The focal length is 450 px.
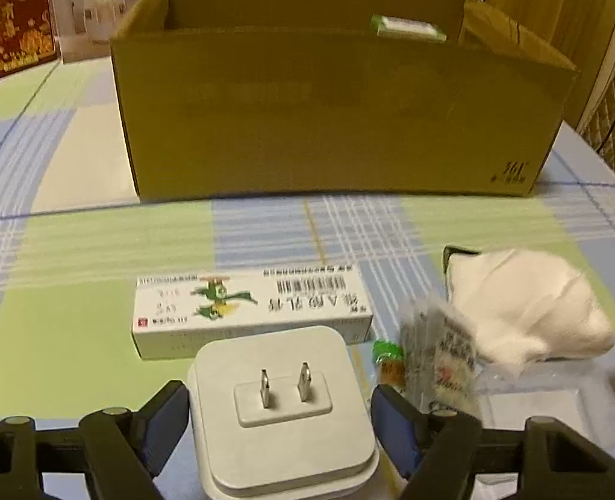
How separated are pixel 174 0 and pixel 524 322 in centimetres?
41.8

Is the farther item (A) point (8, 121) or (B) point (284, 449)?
(A) point (8, 121)

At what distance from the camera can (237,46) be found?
0.802 ft

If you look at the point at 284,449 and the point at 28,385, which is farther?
the point at 28,385

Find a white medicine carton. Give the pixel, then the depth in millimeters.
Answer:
(253, 307), 227 millimeters

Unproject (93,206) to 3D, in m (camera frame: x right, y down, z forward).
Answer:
(-0.161, -0.035, 0.311)

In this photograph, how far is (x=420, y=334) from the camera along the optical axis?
0.715 ft

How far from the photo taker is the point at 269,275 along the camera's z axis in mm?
243

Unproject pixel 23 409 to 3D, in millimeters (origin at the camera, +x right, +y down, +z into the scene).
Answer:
(-150, 82, 192)

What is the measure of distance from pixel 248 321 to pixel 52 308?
0.128 metres

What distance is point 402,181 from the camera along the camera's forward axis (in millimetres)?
340

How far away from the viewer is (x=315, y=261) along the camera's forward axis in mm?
292

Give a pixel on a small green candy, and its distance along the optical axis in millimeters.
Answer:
(385, 361), 223 millimeters

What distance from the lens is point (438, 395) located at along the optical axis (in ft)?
0.616

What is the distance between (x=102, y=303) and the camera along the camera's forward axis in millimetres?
250

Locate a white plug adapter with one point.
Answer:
(284, 413)

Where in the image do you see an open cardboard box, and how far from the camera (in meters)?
[335, 100], 0.281 meters

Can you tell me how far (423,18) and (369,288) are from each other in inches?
13.11

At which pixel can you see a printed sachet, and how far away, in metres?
(444, 358), 0.205 metres

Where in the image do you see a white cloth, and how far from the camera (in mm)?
(527, 311), 231 mm

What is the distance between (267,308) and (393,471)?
10.3 centimetres

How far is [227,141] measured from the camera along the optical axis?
29.3cm

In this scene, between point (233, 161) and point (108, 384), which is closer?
point (108, 384)
